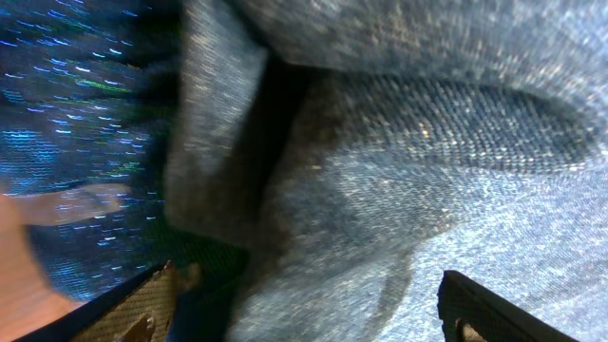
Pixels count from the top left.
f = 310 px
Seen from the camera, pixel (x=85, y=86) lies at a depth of 0.099 meters.
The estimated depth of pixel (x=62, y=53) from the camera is 0.097 meters.
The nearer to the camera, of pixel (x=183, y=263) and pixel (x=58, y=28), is pixel (x=58, y=28).
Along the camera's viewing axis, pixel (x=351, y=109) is 0.061 meters out.
